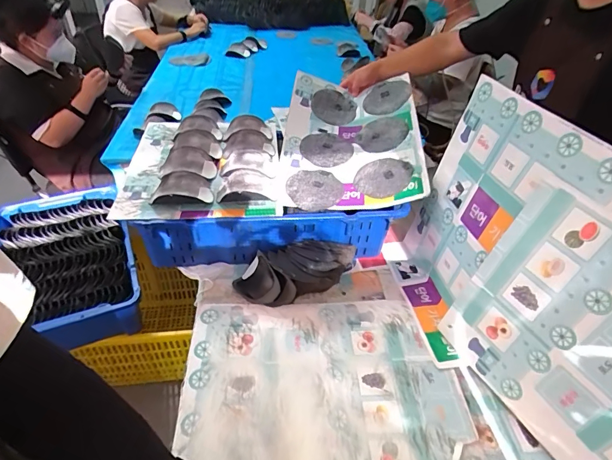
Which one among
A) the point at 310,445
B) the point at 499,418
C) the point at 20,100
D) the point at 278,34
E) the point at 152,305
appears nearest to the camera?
the point at 310,445

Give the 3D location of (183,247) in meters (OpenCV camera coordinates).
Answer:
(-0.296, 0.043, 0.958)

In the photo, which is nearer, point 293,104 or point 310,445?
point 310,445

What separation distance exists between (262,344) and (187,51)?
207.5 cm

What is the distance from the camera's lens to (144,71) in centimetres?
237.2

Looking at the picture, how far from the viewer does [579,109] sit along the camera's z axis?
102.4cm

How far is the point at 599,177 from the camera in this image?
2.049 feet

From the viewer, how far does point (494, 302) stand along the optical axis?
2.495 ft

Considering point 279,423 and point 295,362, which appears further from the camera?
point 295,362

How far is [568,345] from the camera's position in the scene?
65.9 cm

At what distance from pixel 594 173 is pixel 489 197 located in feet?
0.689

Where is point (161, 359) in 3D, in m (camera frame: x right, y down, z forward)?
(-0.521, 0.466, 1.428)

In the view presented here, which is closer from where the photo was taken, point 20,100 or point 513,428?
point 513,428

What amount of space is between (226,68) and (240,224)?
144.0 centimetres

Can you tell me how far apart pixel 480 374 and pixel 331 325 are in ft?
1.032

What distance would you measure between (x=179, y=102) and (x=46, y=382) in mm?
1558

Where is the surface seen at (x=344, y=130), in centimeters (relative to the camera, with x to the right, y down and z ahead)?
(12.2, -31.1, 123.8)

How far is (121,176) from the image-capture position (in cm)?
140.9

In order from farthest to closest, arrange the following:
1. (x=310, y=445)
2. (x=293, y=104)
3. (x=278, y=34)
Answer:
(x=278, y=34), (x=293, y=104), (x=310, y=445)

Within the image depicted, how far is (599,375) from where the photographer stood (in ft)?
2.041

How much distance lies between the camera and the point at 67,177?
166.6 centimetres

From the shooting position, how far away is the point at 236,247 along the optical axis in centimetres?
98.0

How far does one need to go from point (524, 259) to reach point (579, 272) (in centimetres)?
8.8
